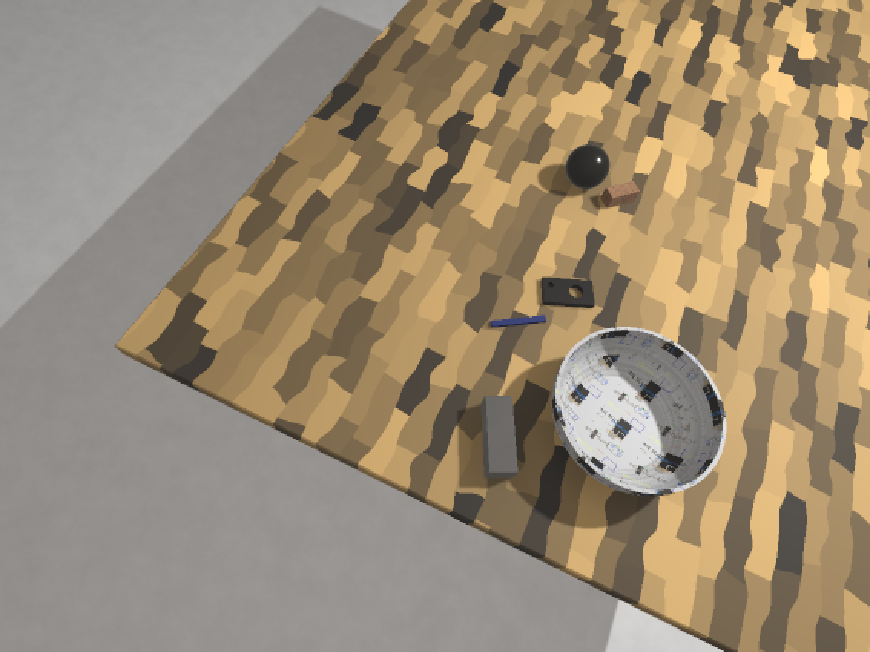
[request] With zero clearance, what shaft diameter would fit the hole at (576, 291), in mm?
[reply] approx. 21 mm
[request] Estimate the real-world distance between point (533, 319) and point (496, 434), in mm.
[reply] approx. 183 mm
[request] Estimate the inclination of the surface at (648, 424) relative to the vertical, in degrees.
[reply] approx. 90 degrees
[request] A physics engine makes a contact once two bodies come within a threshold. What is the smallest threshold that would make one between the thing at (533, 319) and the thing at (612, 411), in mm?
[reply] approx. 72 mm
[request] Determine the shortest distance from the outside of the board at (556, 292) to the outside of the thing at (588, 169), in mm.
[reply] approx. 161 mm
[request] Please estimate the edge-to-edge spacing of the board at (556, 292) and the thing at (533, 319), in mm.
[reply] approx. 19 mm
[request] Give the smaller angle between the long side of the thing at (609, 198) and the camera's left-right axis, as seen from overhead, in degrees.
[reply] approx. 20 degrees
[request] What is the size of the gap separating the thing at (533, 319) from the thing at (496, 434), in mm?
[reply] approx. 108 mm
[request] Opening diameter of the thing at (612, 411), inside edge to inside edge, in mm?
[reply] approx. 193 mm
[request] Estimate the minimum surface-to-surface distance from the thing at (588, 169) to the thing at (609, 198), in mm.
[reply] approx. 10 mm
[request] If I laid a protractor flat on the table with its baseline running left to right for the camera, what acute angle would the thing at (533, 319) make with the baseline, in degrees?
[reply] approx. 9 degrees
